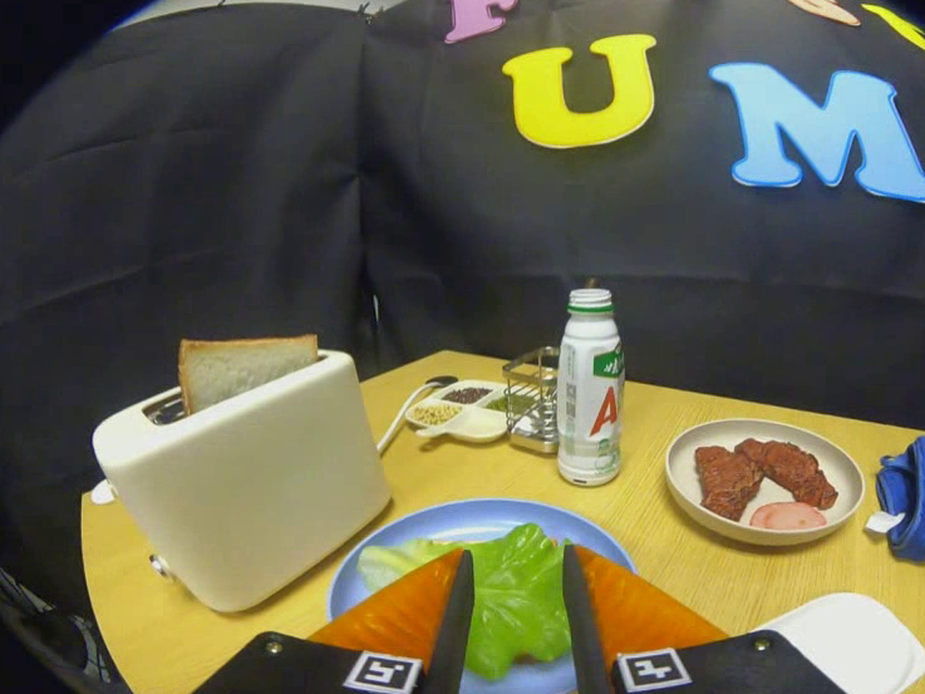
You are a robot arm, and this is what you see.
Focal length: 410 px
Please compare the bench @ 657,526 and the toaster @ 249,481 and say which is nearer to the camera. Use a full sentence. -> Looking at the bench @ 657,526 and the toaster @ 249,481, the camera sits closer to the toaster.
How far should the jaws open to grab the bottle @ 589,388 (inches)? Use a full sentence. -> The estimated width of the bottle @ 589,388 is 2 in.
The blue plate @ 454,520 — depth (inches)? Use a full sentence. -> From the lens, the blue plate @ 454,520 is about 12 in away.
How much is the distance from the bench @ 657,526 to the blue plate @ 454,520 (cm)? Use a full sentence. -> Measured in 3D, the distance from the bench @ 657,526 to the blue plate @ 454,520 is 17 cm.
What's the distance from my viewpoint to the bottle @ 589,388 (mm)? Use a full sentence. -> The bottle @ 589,388 appears at a camera distance of 354 mm.
